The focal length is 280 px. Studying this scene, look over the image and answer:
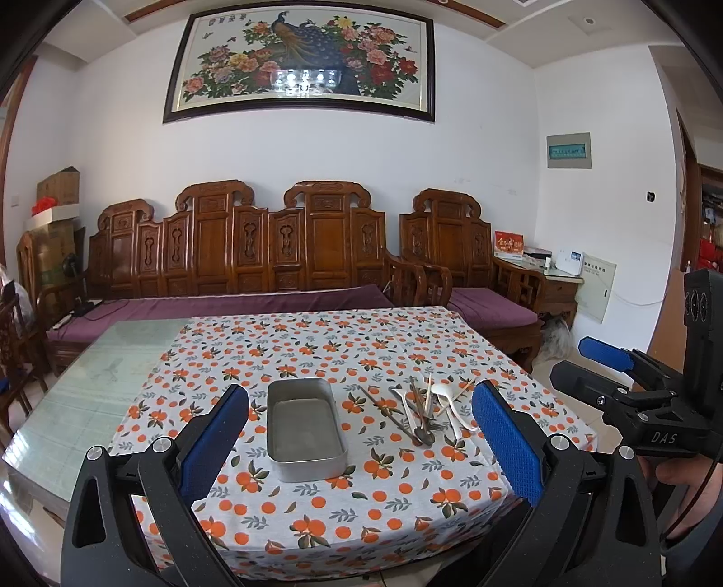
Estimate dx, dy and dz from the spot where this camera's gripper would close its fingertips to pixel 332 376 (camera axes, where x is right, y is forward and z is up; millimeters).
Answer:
(-68, 510, -129)

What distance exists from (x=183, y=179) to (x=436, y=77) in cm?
185.7

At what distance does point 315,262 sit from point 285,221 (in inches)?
12.03

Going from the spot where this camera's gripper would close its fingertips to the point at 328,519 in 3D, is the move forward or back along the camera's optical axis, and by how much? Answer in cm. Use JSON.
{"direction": "forward", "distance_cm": 17.1}

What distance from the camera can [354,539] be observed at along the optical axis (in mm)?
273

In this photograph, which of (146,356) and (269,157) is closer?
(146,356)

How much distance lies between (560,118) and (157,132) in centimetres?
297.4

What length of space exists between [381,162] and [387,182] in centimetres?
14.1

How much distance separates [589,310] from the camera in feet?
4.913

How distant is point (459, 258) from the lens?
5.872 feet

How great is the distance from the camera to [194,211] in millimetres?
1401

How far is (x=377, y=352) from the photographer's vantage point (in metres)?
0.759

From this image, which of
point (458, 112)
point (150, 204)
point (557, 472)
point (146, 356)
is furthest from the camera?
point (458, 112)

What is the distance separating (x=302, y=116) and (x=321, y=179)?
0.444m

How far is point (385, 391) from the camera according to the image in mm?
598

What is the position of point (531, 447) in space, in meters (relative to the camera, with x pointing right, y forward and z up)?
(0.054, 0.068, -0.045)

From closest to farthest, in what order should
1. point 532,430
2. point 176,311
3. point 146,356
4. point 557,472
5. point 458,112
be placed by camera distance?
point 557,472 → point 532,430 → point 146,356 → point 176,311 → point 458,112

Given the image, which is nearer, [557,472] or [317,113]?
[557,472]

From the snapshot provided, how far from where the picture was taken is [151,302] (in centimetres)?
130.5

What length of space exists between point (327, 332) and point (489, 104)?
2091 mm

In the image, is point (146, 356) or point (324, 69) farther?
point (324, 69)

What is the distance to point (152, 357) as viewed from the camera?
0.627 m

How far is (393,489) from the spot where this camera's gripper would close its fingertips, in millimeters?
338

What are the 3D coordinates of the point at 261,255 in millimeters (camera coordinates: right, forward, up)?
(-584, 1536, 304)

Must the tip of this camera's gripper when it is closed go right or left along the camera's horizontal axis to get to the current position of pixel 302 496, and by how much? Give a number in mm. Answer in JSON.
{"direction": "left", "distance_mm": 87}

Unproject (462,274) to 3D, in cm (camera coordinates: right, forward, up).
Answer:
(69.2, 180.6, 22.3)

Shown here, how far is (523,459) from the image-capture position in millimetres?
69
